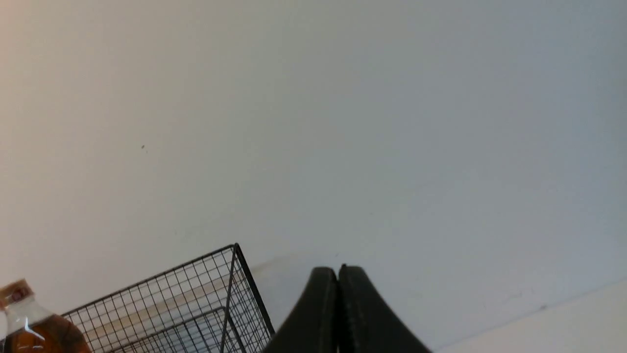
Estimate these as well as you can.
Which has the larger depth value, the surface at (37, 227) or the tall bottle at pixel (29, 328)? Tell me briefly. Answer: The surface at (37, 227) is further.
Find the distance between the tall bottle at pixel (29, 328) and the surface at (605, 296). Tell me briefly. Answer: I get 672 mm.
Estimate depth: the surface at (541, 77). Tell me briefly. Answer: I'd estimate 519 mm.
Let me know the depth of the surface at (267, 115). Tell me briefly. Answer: I'd say 559 mm.
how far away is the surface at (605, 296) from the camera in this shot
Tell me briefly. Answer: 543 mm or so.
